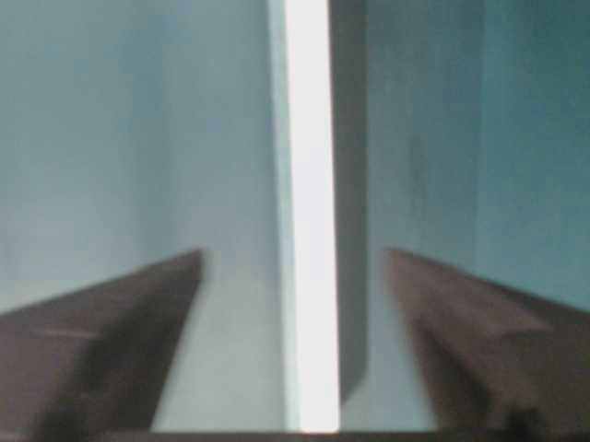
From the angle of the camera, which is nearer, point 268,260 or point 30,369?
point 30,369

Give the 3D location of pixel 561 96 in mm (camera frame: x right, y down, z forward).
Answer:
(117, -58, 259)

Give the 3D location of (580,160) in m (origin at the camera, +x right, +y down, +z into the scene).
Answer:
(0.128, -0.031, 0.265)

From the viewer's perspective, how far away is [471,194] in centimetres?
27.4

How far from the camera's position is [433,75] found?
0.861 ft

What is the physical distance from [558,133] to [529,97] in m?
0.020

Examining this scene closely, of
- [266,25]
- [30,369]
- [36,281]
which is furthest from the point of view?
[36,281]

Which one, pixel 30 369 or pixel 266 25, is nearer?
pixel 30 369

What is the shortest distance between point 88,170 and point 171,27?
0.077 meters

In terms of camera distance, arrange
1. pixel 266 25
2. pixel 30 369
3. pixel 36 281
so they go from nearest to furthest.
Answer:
1. pixel 30 369
2. pixel 266 25
3. pixel 36 281

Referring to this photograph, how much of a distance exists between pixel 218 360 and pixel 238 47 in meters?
0.152

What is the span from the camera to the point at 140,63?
0.270 metres

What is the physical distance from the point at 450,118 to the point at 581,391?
20.6 cm

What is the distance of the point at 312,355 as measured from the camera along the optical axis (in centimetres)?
29.9

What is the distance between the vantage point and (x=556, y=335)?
3.56 inches

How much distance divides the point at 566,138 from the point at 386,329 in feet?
0.392

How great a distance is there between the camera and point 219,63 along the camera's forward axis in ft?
0.876

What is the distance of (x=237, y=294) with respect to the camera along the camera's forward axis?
293mm

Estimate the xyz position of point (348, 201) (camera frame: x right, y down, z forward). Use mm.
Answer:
(26, -13, 279)

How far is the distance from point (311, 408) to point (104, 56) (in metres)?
0.198

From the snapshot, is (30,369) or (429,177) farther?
(429,177)

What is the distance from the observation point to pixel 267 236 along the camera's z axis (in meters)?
0.285

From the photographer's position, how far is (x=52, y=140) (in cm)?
28.2
